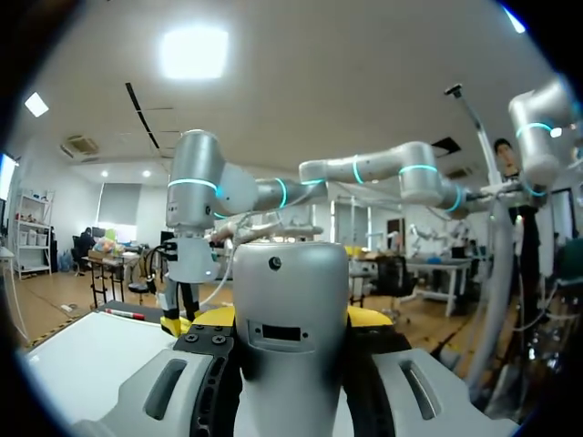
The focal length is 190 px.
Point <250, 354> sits 6.9 cm from the camera.
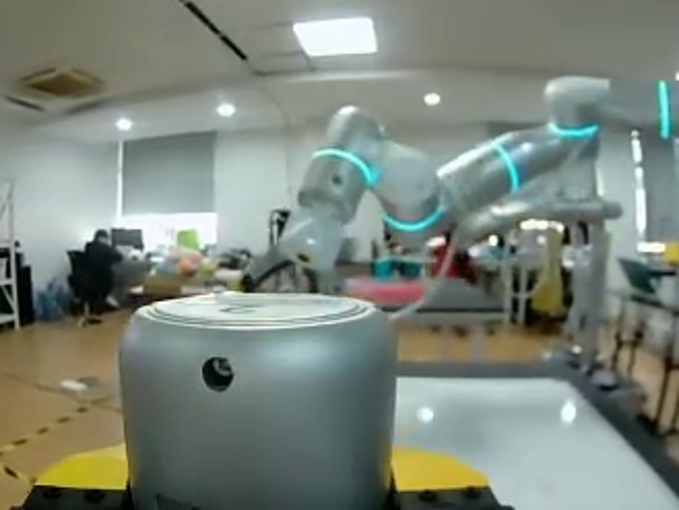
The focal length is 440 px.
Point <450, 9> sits 275.6 cm from the camera.
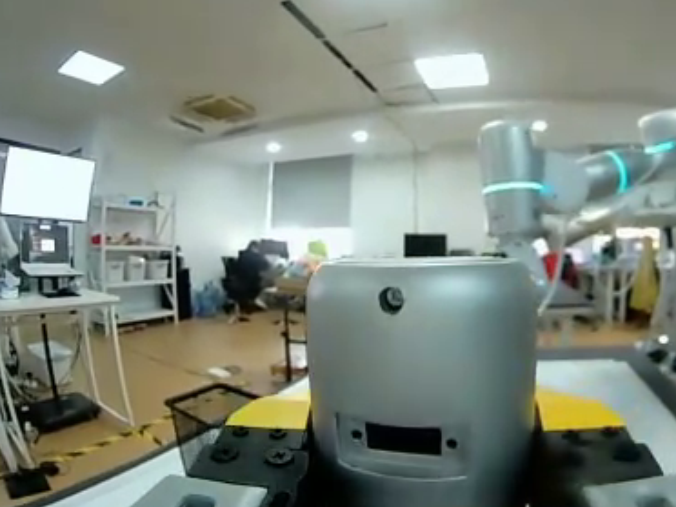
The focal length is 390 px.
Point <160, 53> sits 282.7 cm from the camera.
